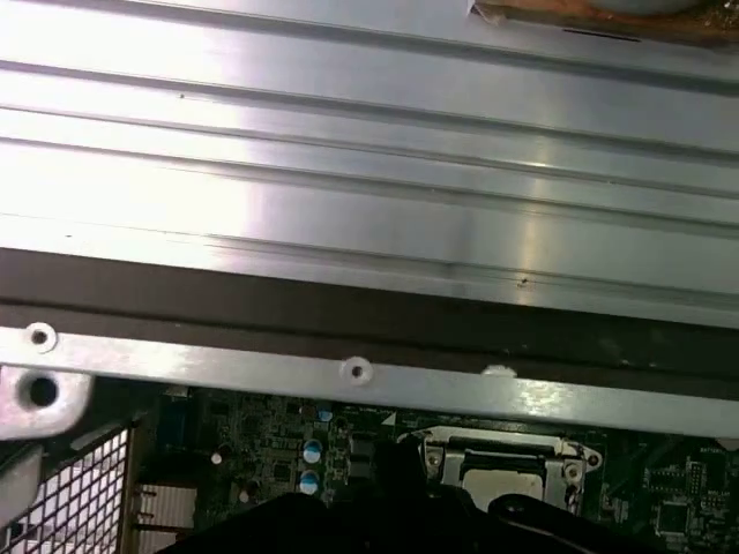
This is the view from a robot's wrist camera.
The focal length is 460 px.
* **the surface at column 225, row 185 distance from lens:** 23.5 cm
* **closer to camera (the surface at column 360, row 479 vs the surface at column 71, row 320):** The surface at column 71, row 320
* **proximity winner the surface at column 134, row 292 vs the surface at column 183, row 21:** The surface at column 134, row 292
